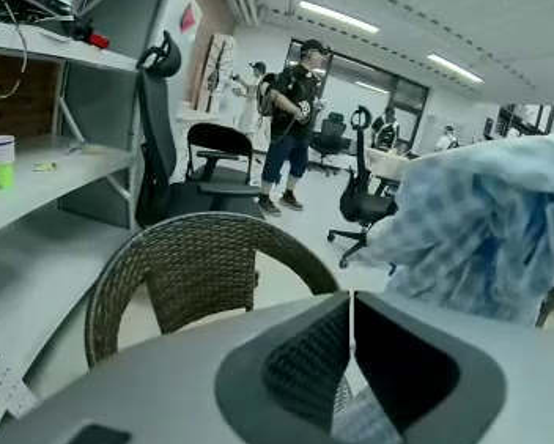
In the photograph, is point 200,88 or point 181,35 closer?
point 181,35

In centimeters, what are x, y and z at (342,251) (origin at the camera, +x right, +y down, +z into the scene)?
(51.6, 24.7, 189.1)

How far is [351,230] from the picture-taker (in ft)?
7.41

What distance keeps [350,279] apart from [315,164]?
3.54m

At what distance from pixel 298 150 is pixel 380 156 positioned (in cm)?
99.7

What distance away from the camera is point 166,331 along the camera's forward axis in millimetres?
541

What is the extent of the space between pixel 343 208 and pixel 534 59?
3776 millimetres

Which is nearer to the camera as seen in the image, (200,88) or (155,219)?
(155,219)

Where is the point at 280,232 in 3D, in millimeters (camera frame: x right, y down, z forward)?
(10, 28, 646)

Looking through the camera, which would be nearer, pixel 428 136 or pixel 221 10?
pixel 221 10

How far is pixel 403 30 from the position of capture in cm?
267.2

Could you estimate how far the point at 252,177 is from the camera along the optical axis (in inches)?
126.05

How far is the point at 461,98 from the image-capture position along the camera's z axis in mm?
3879

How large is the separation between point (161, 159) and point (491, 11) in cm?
352.5

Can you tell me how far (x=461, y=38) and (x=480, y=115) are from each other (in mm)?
3004

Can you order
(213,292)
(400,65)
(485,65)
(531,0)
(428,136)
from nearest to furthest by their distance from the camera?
(213,292) → (531,0) → (485,65) → (400,65) → (428,136)

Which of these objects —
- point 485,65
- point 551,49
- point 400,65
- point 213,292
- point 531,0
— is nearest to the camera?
point 213,292

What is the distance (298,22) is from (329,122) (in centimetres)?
211.4

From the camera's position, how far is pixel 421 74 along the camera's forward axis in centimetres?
378.3

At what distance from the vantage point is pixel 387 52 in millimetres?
3652

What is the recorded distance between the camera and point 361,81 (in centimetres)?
405.9

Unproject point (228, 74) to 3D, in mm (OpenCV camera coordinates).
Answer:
(-829, -2153, 3234)

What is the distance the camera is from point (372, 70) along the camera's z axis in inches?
153.52
